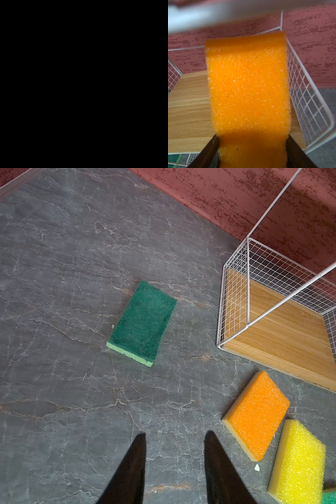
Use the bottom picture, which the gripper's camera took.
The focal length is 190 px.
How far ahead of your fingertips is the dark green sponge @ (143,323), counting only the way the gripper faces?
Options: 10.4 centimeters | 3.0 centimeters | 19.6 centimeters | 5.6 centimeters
19.6 centimeters

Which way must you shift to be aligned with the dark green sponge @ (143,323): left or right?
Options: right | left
left

